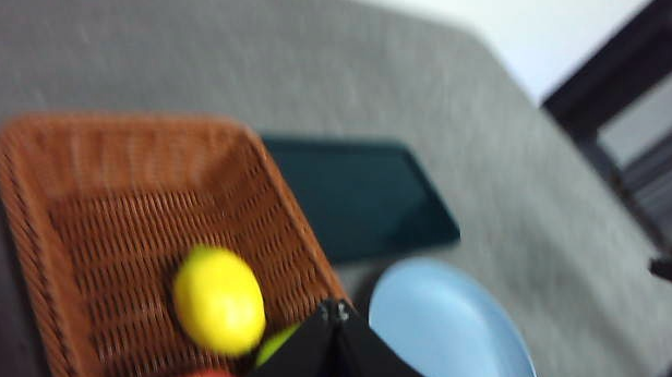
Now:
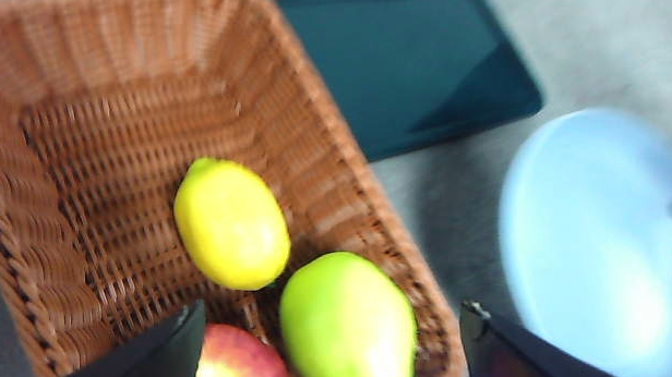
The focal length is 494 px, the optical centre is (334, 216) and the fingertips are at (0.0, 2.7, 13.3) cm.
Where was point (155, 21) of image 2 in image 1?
[170, 146]
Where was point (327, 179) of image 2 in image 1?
[296, 271]
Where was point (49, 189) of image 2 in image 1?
[67, 263]
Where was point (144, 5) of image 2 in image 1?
[165, 134]
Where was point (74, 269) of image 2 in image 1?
[83, 328]
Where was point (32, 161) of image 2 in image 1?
[57, 240]
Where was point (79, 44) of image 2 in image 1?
[109, 155]
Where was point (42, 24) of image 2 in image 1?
[86, 137]
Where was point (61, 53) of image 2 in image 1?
[94, 161]
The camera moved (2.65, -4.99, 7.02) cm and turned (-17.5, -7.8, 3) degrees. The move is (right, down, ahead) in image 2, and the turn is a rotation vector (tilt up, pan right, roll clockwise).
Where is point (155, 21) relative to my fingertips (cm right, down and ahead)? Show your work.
Same point in image 1: (170, 146)
Lens distortion: small
Corrected for the turn = (170, 146) rotated by (17.5, 7.8, -3) degrees = (223, -7)
Parallax in x = 223 - 155 = 68 px
Pixels from centre = 223 - 334 = -111 px
Depth = (focal length * move right - pixels from centre * move ahead) / parallax = (494 * 2.65 - (-111) * 7.02) / 68 = (1309.1 - (-779.22)) / 68 = 2088.32 / 68 = 30.7 cm
Right of the camera = (x - centre x) * depth / focal length = (155 - 334) * 30.7 / 494 = -11.1 cm
Down from the camera = (y - centre y) * depth / focal length = (21 - 216) * 30.7 / 494 = -12.1 cm
From the fingertips = (right, down, depth) - fingertips = (-11.1, -12.1, 30.7) - (0.0, 2.7, 13.3) = (-11.1, -14.8, 17.4) cm
If I closed now, would that point be between the fingertips? no
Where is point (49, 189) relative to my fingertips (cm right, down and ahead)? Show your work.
Same point in image 1: (67, 263)
Lens distortion: small
Corrected for the turn = (67, 263) rotated by (17.5, 7.8, -3) degrees = (145, 124)
Parallax in x = 145 - 49 = 96 px
Pixels from centre = 145 - 334 = -189 px
Depth = (focal length * move right - pixels from centre * move ahead) / parallax = (494 * 2.65 - (-189) * 7.02) / 96 = (1309.1 - (-1326.78)) / 96 = 2635.88 / 96 = 27.5 cm
Right of the camera ≈ -15.7 cm
Down from the camera ≈ -1.5 cm
From the fingertips = (right, down, depth) - fingertips = (-15.7, -1.5, 27.5) - (0.0, 2.7, 13.3) = (-15.7, -4.2, 14.2) cm
If I closed now, would that point be between the fingertips? no
